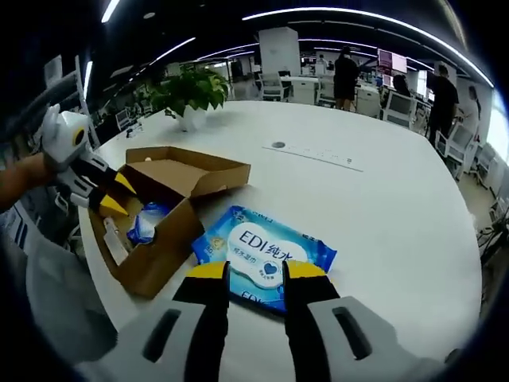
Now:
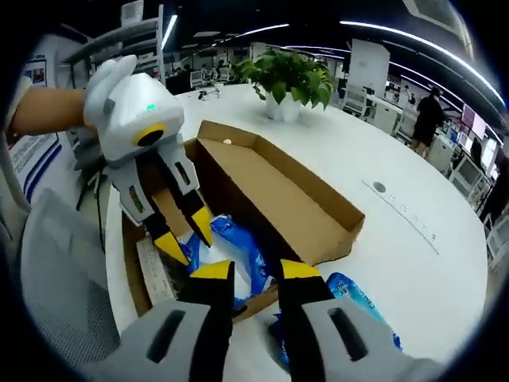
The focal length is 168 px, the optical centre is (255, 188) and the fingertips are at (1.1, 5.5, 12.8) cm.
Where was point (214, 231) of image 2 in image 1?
[144, 210]
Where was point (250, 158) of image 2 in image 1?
[165, 164]
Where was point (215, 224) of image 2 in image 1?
[146, 208]
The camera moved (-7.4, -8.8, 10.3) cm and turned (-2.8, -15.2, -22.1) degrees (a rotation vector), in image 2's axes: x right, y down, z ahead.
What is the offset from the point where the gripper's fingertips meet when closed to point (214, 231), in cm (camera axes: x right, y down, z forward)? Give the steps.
Same point in image 1: (144, 210)
Lens distortion: too large to triangulate
Estimated depth ≈ 20.2 cm
Right of the camera ≈ -5.1 cm
Down from the camera ≈ 5.4 cm
From the fingertips = (right, down, depth) - fingertips = (-5.1, 5.4, 20.2) - (1.1, 5.5, 12.8) = (-6.2, -0.1, 7.4) cm
Between the fingers? no
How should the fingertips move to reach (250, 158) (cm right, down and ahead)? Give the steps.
Same point in image 1: (165, 164)
Lens distortion: too large to triangulate
Estimated depth ≈ 33.5 cm
Right of the camera ≈ -0.8 cm
Down from the camera ≈ -5.9 cm
From the fingertips = (right, down, depth) - fingertips = (-0.8, -5.9, 33.5) - (1.1, 5.5, 12.8) = (-1.9, -11.4, 20.7) cm
Between the fingers? no
